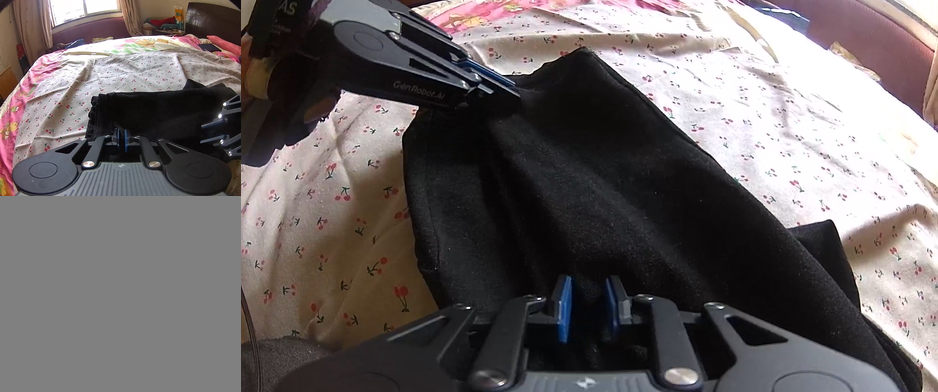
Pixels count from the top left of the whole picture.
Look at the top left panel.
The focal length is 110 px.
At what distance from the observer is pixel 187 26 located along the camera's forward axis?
110.4cm

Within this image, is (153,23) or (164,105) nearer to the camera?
(164,105)

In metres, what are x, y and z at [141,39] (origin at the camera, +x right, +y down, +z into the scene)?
(0.178, -0.587, 0.878)

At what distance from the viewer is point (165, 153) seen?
0.07 metres

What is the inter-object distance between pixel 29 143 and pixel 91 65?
38.6cm

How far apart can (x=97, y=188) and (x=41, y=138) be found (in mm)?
212

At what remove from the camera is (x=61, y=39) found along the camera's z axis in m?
1.52

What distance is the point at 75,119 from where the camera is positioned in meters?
0.25

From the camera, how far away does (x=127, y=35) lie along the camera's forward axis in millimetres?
1765

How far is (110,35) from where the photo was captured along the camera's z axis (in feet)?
5.68

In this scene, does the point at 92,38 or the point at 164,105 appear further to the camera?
the point at 92,38

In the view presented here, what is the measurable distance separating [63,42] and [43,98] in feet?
5.88

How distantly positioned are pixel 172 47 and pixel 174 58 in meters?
0.23

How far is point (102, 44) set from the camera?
0.82 metres

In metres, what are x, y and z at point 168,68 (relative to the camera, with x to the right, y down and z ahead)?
(0.188, -0.148, 0.408)

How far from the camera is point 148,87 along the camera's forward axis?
0.34m

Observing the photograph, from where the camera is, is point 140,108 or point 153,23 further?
point 153,23
